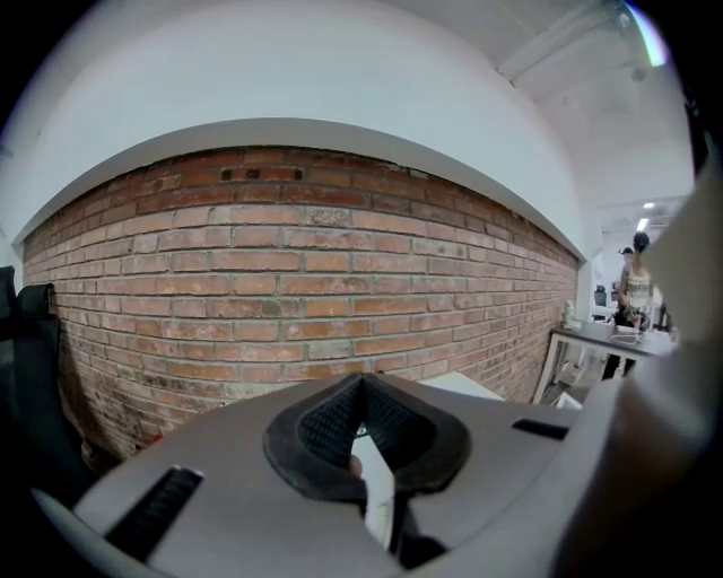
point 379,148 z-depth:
35.8 cm
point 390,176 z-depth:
45.8 cm
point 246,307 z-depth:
37.8 cm
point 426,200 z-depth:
49.8 cm
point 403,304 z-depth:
49.5 cm
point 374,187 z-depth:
44.8 cm
